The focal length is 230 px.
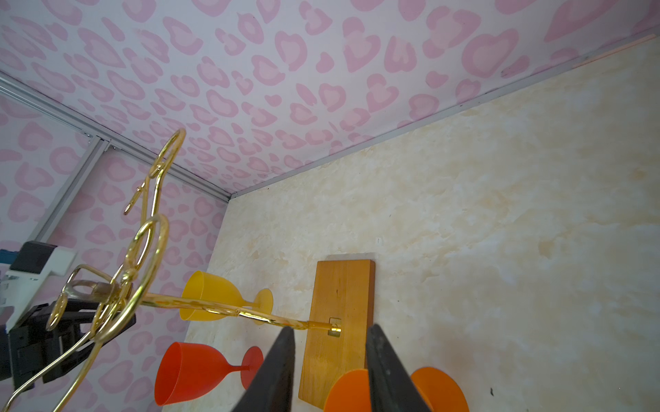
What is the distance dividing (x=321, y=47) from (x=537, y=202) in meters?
0.389

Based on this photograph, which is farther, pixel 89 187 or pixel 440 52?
pixel 89 187

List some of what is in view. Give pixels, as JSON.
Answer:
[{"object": "yellow wine glass", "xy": [210, 296]}]

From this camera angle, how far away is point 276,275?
55.7cm

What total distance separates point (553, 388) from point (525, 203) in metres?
0.194

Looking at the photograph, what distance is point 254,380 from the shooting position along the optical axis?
6.7 centimetres

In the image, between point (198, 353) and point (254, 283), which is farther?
point (254, 283)

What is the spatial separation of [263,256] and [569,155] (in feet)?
1.997

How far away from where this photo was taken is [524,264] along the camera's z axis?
0.926 feet

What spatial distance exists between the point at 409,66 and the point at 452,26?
0.076 meters

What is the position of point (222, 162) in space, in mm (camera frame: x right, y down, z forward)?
(-344, -137, 751)

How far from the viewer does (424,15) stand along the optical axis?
335mm

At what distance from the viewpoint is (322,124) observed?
0.546m

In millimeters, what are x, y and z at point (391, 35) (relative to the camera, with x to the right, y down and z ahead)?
(100, -254, 363)

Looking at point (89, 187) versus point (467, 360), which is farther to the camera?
point (89, 187)

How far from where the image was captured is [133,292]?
0.174 m

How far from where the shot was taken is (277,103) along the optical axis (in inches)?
20.15

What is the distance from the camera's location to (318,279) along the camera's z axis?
44.4 centimetres
